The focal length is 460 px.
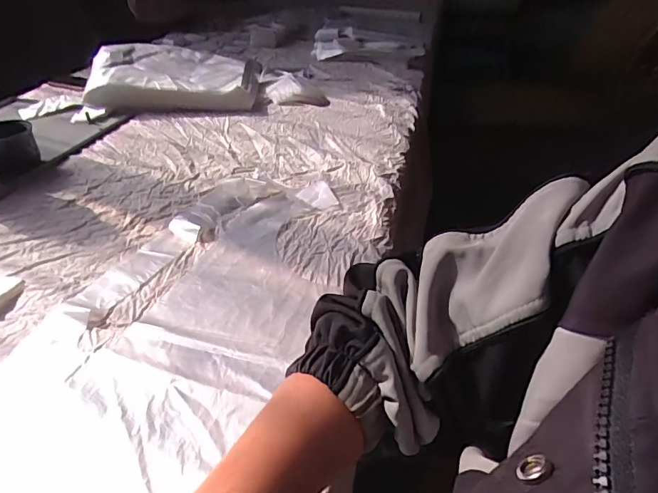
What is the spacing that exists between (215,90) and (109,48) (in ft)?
0.905

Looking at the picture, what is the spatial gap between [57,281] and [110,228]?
0.118 meters

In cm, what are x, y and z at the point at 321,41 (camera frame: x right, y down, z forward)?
(-2.3, -61.9, 139.0)

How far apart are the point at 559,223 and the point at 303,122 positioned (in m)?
0.794

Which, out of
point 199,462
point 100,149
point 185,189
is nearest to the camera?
point 199,462

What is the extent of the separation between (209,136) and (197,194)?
0.231m

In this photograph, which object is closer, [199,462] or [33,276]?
[199,462]

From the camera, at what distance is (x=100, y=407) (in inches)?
16.12

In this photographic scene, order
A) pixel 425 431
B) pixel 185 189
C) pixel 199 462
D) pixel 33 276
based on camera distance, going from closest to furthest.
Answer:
1. pixel 425 431
2. pixel 199 462
3. pixel 33 276
4. pixel 185 189

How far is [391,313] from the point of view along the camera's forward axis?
29.9 cm

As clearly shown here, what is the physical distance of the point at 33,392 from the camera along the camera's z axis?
1.382 ft

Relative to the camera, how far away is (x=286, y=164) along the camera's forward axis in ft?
2.649

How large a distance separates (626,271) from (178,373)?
15.10 inches

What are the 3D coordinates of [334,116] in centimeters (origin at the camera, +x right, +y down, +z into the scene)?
(1.1, -29.1, 103.1)

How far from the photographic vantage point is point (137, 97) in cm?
99.9

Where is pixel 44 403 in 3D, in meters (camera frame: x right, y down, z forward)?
(-0.264, 0.146, 0.414)

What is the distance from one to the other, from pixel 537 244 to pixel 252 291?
0.357m

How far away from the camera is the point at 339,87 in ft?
3.784

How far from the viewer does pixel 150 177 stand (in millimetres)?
767

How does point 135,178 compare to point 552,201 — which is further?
point 135,178

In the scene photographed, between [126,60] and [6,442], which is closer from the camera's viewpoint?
[6,442]

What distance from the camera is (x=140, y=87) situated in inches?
39.10

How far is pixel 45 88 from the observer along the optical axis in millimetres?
1115
